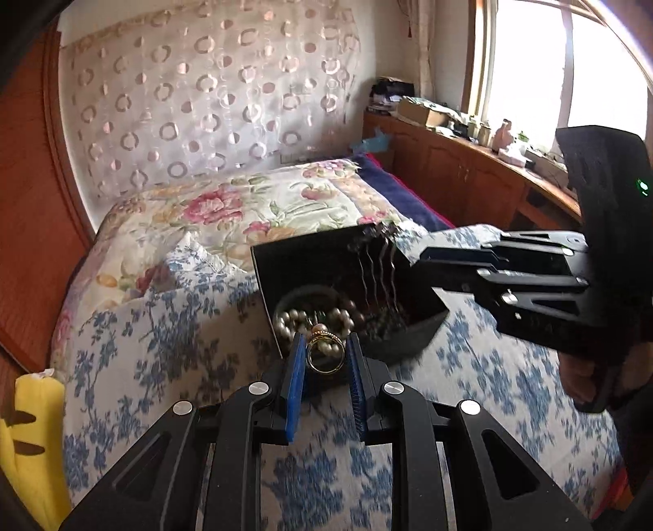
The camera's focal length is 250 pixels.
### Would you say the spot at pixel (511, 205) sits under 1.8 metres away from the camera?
yes

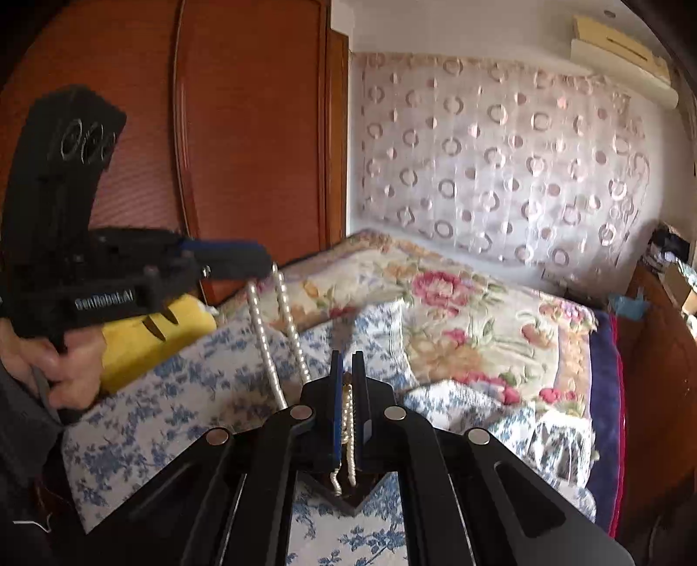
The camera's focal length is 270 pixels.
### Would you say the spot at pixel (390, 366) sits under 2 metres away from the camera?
yes

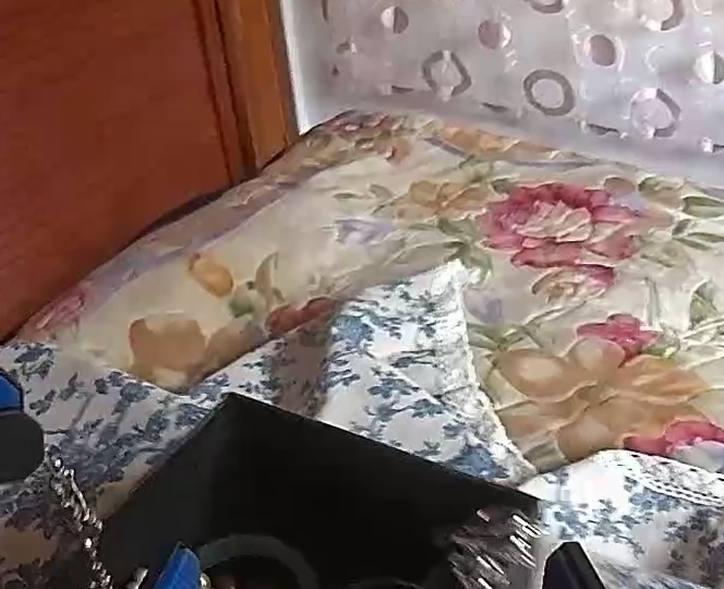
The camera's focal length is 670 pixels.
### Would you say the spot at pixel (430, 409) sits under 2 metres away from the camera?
yes

